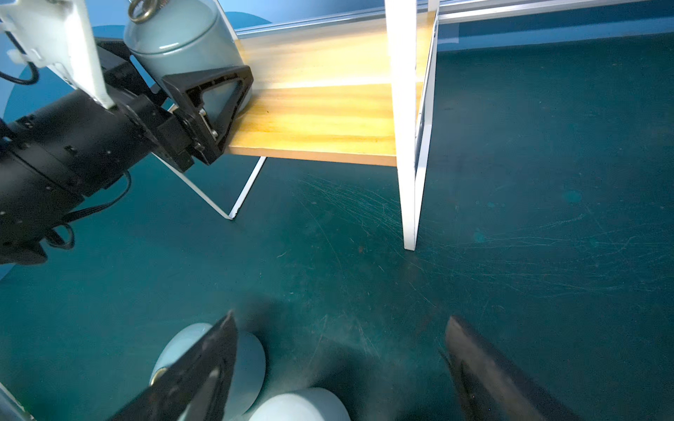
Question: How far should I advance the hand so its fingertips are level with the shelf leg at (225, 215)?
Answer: 27.8 cm or so.

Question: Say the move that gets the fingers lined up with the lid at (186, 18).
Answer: I'd say 12.1 cm left and 12.5 cm up.

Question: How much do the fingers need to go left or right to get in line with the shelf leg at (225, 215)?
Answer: Approximately 18.7 cm left.

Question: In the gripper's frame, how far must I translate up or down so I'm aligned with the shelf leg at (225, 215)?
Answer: You'd move 10.7 cm down.

